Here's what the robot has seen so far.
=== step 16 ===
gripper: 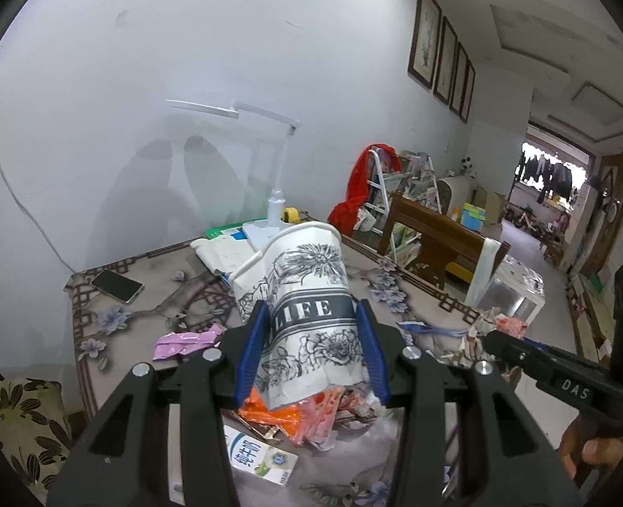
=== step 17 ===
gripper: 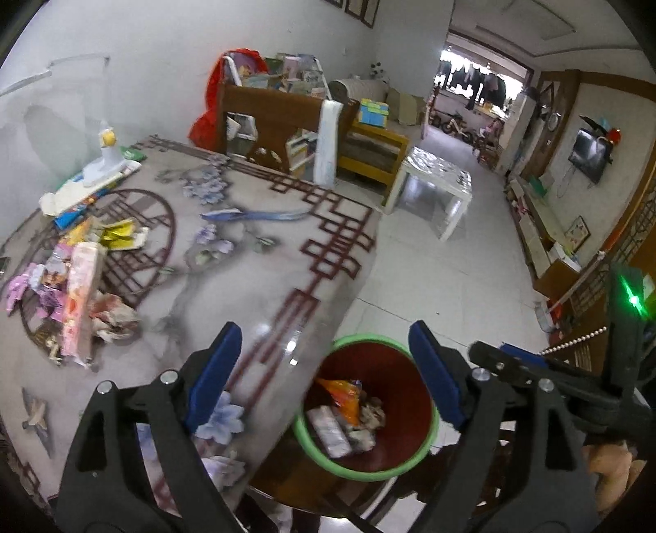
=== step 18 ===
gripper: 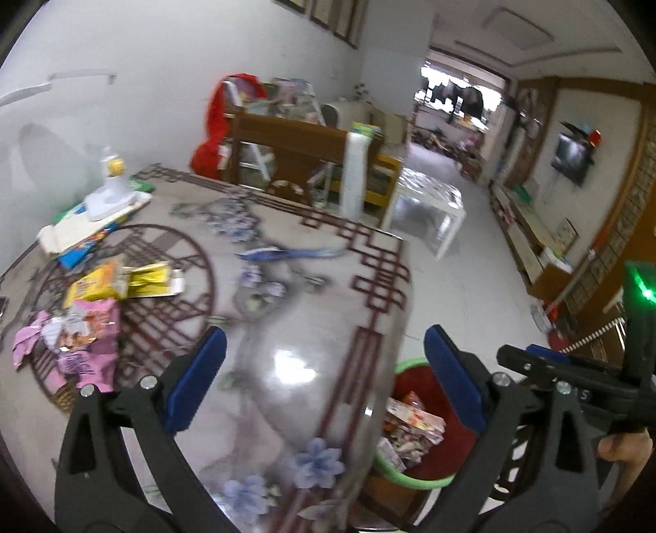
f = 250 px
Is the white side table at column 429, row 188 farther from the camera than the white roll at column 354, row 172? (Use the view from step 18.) yes
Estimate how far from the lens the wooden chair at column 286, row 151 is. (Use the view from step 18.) 24.1 inches
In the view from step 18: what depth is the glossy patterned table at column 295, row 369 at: 11.9 inches
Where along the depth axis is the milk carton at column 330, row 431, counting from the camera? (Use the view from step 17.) 15.7 inches
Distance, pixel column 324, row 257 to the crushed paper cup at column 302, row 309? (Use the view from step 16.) 1.1 inches
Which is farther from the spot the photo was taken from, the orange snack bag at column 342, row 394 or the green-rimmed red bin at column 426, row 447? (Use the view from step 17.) the orange snack bag
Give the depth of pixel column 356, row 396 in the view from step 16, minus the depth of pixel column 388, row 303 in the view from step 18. -2.9 inches
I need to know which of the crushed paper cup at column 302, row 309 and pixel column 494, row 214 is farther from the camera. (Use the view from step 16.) pixel column 494, row 214
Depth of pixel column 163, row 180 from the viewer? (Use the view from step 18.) 25.0 inches
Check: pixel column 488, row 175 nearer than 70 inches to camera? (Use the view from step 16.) no
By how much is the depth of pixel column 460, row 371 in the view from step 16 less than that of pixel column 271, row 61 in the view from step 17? 37.4 inches
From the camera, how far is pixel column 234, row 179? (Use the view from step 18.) 27.1 inches
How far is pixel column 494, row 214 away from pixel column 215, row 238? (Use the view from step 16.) 130.4 inches
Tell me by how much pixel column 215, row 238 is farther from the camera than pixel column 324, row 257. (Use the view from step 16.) 23.2 inches
